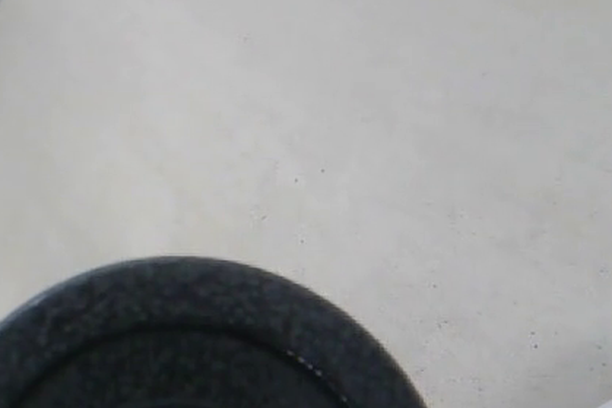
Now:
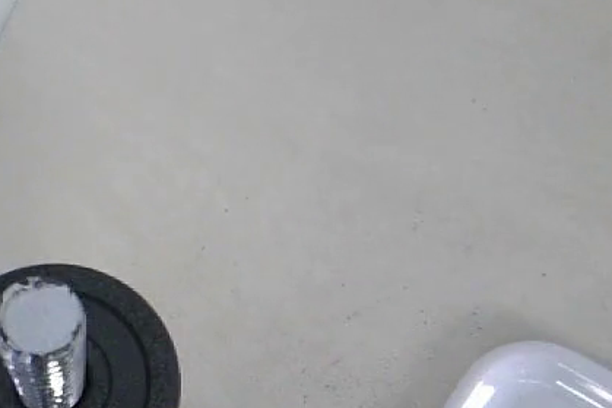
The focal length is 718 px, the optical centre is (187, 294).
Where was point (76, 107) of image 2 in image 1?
[123, 37]
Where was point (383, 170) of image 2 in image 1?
[501, 165]
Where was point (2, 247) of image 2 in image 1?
[18, 179]
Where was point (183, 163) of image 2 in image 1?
[248, 119]
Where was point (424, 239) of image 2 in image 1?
[545, 251]
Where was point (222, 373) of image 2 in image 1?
hidden
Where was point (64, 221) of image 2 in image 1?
[97, 162]
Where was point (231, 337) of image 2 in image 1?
hidden
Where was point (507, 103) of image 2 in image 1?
out of view
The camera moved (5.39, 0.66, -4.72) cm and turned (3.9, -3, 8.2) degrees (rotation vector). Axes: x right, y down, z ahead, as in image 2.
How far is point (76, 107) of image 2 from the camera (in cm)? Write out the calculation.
Same point in image 1: (123, 37)
Lens distortion: small
With the camera's turn undone = (123, 37) rotated by (-3.9, 3, -8.2) degrees = (130, 100)
Shift in x = 130 - 76 = 54 px
Pixels from centre = 130 - 187 = -57 px
Depth = (focal length * move right - pixels from centre * move ahead) / shift = (718 * 5.39 - (-57) * (-4.72)) / 54 = (3870.02 - 269.04) / 54 = 3600.98 / 54 = 66.7 cm
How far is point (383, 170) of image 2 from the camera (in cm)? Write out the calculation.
Same point in image 1: (501, 165)
Lens distortion: small
With the camera's turn undone = (501, 165) rotated by (-3.9, 3, -8.2) degrees = (524, 166)
Shift in x = 524 - 383 = 141 px
Pixels from centre = 524 - 187 = 337 px
Depth = (focal length * move right - pixels from centre * move ahead) / shift = (718 * 5.39 - 337 * (-4.72)) / 141 = (3870.02 - (-1590.64)) / 141 = 5460.66 / 141 = 38.7 cm
